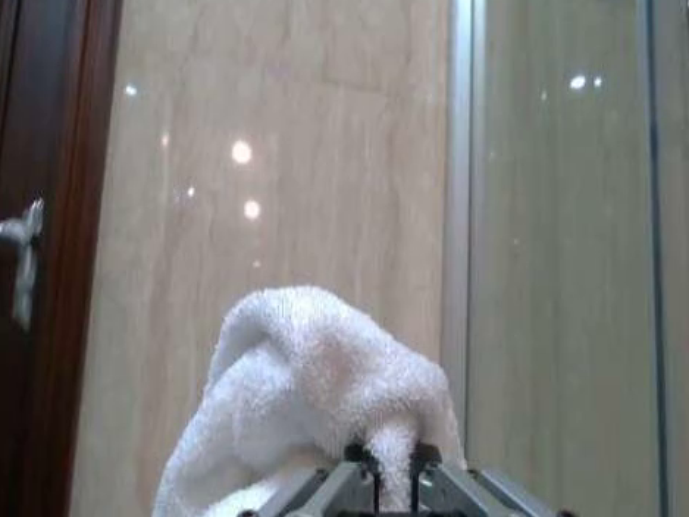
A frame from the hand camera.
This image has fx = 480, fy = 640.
| relative depth point x=5, y=59 wrt point x=113, y=301 (centimeters) | 11 |
| sensor-to-towel located at x=288, y=397 distance (centimeters) | 19 |
| more distant of point x=69, y=147 / point x=688, y=106 | point x=69, y=147 |
| depth reading for point x=237, y=127 (centimeters) | 71 |
| camera range gap point x=168, y=68 over point x=31, y=495 (centimeters) | 12 |
| range the towel located at x=288, y=397 to point x=5, y=59 (centimeters) | 79 |
| point x=113, y=301 to point x=237, y=127 straight line (centimeters) | 25 |
